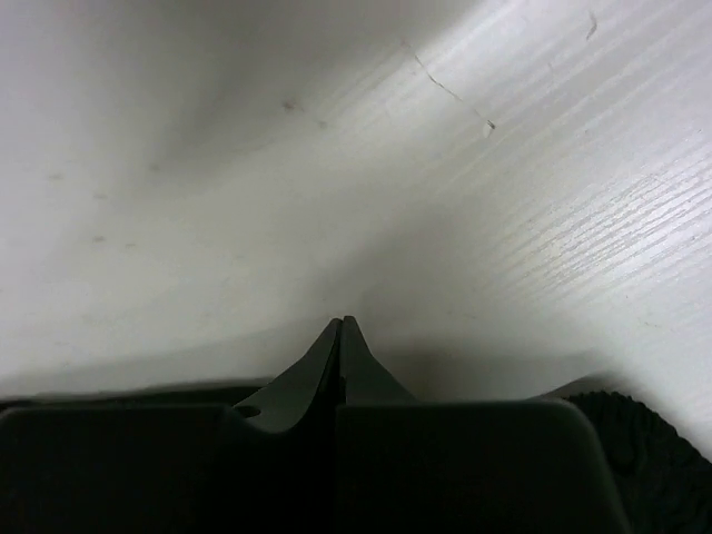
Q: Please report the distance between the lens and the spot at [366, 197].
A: 15.3 centimetres.
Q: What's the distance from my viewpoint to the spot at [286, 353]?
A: 18.5 centimetres.
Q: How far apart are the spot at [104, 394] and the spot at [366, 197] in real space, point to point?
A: 16.8 centimetres.
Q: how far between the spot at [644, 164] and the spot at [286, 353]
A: 14.6 centimetres.
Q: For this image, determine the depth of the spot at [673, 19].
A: 11.8 centimetres.
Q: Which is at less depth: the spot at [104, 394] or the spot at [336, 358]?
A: The spot at [336, 358].
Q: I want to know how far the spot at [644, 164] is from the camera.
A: 13.3 centimetres.
